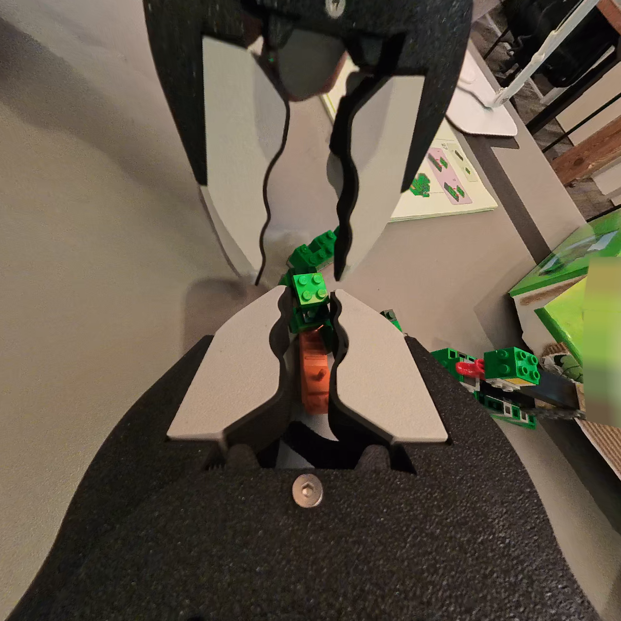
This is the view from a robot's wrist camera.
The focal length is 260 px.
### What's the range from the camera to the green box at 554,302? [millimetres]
~173mm.

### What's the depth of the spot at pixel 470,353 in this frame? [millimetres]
~209mm.

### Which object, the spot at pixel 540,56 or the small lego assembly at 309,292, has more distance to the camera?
The spot at pixel 540,56.

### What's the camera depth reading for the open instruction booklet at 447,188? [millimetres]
~272mm.

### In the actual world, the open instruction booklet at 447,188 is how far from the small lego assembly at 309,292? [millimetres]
~234mm.

